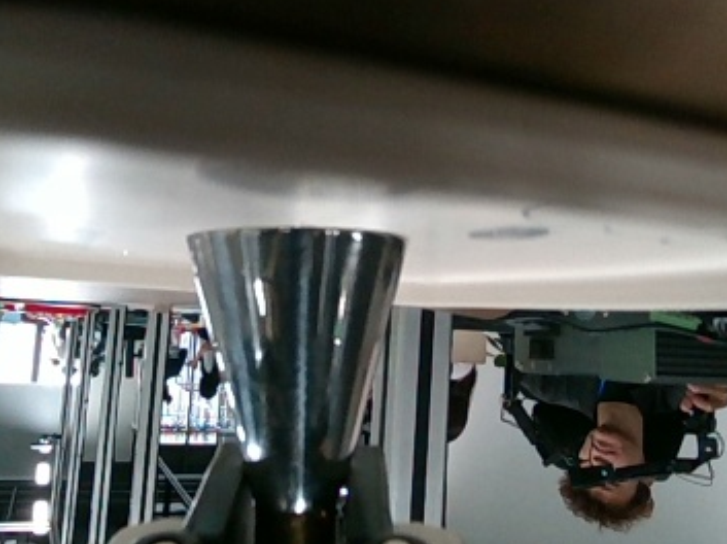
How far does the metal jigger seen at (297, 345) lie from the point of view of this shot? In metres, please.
0.127
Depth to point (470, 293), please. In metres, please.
0.304
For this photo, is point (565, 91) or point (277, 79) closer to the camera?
point (277, 79)
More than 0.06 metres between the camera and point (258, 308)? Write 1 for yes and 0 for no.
1
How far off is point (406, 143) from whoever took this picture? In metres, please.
0.071
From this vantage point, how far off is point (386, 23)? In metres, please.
0.076
